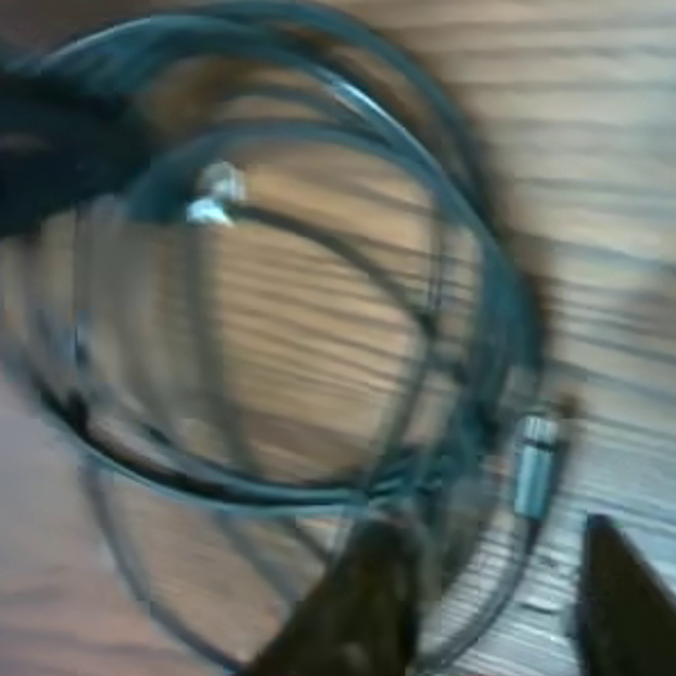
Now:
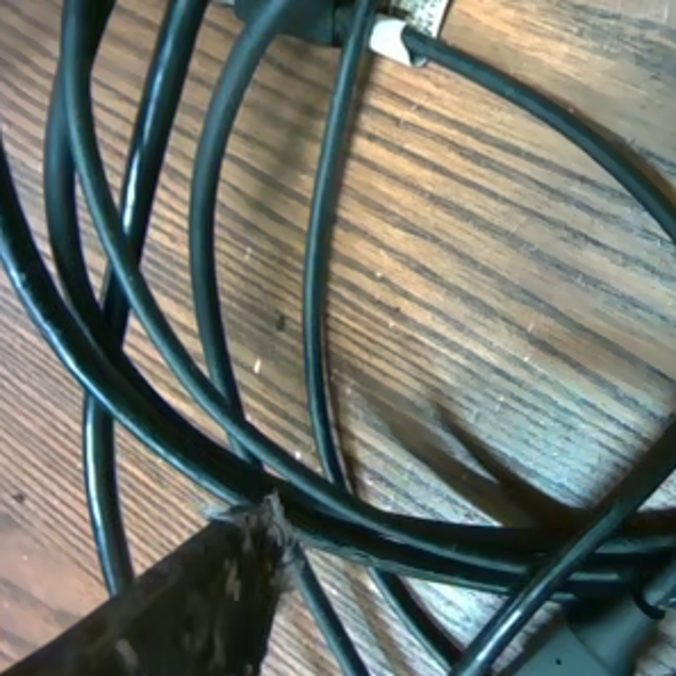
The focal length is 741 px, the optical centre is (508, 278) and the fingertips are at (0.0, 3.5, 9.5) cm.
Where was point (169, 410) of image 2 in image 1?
[145, 459]
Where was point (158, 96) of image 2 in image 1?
[82, 274]
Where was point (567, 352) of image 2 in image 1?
[349, 358]
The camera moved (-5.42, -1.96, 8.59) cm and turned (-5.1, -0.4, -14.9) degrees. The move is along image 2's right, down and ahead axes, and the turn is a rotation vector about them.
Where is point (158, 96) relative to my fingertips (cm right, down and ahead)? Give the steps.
Same point in image 1: (82, 274)
Lens distortion: too large to triangulate
Estimated depth ≈ 10.5 cm
Right of the camera = (x - centre x) * depth / focal length = (158 - 508) * 10.5 / 741 = -5.0 cm
Down from the camera = (y - centre y) * depth / focal length = (96 - 278) * 10.5 / 741 = -2.6 cm
Offset = (right, down, depth) - fingertips = (-5.0, -2.6, 10.5) - (0.0, 3.5, 9.5) = (-5.0, -6.1, 1.0) cm
Between the fingers? no
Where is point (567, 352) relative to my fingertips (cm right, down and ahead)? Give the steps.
Same point in image 1: (349, 358)
Lens distortion: small
With the camera's turn undone = (349, 358) rotated by (5.1, 0.4, 14.9) degrees = (348, 250)
Disparity in x = 348 - 567 = -219 px
Pixels from centre = 348 - 508 = -160 px
Depth = (focal length * move right - pixels from centre * move ahead) / disparity = (741 * (-5.42) - (-160) * 8.59) / (-219) = (-4016.22 - (-1374.4)) / (-219) = -2641.82 / (-219) = 12.1 cm
Right of the camera = (x - centre x) * depth / focal length = (567 - 508) * 12.1 / 741 = 1.0 cm
Down from the camera = (y - centre y) * depth / focal length = (352 - 278) * 12.1 / 741 = 1.2 cm
Offset = (right, down, depth) - fingertips = (1.0, 1.2, 12.1) - (0.0, 3.5, 9.5) = (1.0, -2.3, 2.6) cm
Between the fingers? no
